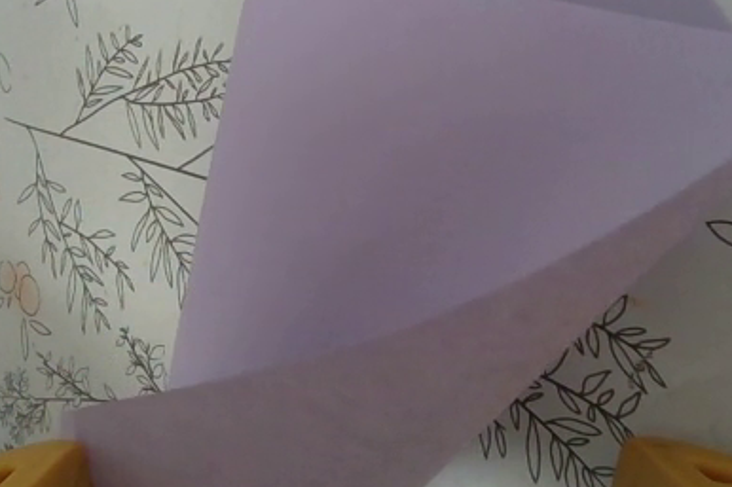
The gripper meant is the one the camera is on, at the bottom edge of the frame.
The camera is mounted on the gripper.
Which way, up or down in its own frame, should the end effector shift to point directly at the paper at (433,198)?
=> Go up.
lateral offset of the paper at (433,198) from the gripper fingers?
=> Close to 11 millimetres to the right.
